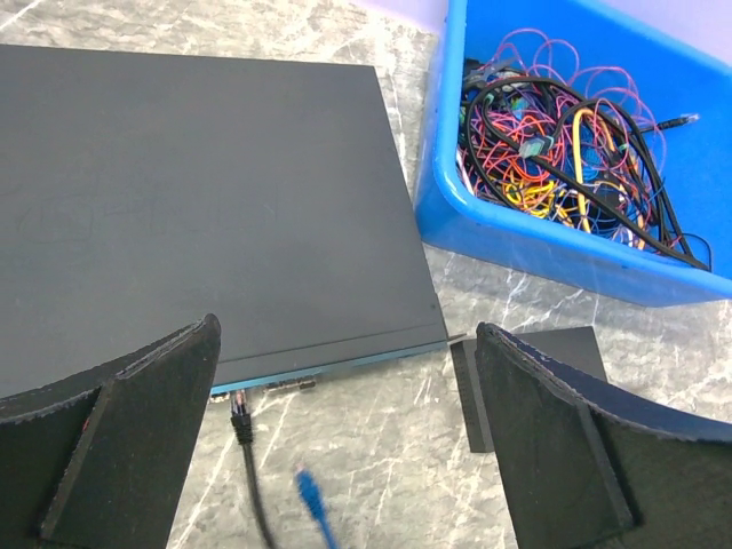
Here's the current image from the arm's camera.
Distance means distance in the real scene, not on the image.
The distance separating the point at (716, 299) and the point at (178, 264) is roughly 0.501 m.
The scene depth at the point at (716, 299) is 0.440 m.
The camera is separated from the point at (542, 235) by 0.348 m.
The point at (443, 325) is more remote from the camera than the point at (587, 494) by 0.313 m.
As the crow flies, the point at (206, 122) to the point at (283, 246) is 0.125 m.
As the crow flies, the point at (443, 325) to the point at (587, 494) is 0.315 m.
